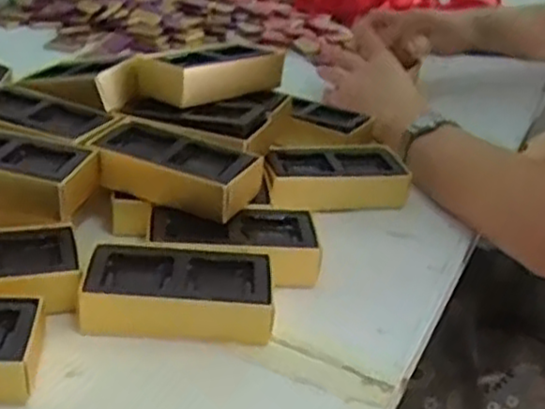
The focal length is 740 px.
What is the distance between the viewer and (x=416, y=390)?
754mm

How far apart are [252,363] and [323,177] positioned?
7.65 inches

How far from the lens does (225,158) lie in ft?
1.739

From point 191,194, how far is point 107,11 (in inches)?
21.95

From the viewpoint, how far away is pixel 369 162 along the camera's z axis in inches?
24.13

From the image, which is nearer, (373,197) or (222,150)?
(222,150)

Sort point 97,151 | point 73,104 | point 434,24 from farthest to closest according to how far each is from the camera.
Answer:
point 434,24 → point 73,104 → point 97,151

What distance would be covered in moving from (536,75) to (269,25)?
1.156 ft

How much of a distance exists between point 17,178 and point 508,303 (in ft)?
1.667

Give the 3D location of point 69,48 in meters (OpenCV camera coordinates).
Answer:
(-0.241, -0.186, 0.878)

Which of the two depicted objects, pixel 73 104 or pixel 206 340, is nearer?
pixel 206 340

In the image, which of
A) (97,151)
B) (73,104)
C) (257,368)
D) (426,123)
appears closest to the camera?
(257,368)

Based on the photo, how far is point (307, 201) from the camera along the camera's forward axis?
57.8 centimetres

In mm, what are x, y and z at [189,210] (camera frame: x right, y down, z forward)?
(-56, 4, 504)

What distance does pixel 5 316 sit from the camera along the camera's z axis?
16.09 inches

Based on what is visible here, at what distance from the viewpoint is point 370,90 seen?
0.783m

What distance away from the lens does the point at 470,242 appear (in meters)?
0.584

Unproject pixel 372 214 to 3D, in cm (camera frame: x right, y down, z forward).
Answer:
(7.7, 0.8, 57.6)

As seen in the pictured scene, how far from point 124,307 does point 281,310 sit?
0.102 metres

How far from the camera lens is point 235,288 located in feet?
1.497

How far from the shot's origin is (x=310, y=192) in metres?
0.575

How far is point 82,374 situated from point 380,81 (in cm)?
47.0
